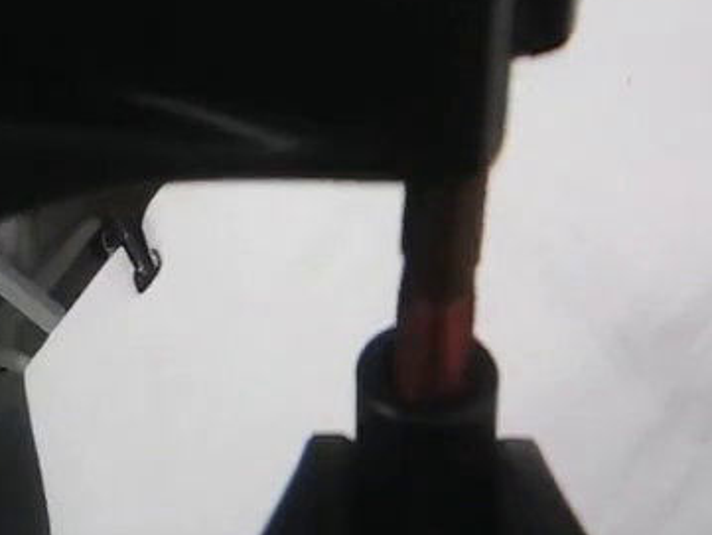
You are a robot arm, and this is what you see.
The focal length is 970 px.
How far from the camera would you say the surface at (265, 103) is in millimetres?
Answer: Its depth is about 79 mm.
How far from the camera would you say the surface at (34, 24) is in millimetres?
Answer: Its depth is about 79 mm.
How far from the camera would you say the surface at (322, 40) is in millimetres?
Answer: Its depth is about 76 mm.
